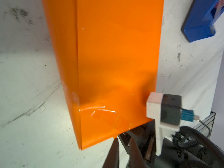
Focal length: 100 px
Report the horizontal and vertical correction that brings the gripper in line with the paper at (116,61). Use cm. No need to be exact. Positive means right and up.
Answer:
(-1, 6)
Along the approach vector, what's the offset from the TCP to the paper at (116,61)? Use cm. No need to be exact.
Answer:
6
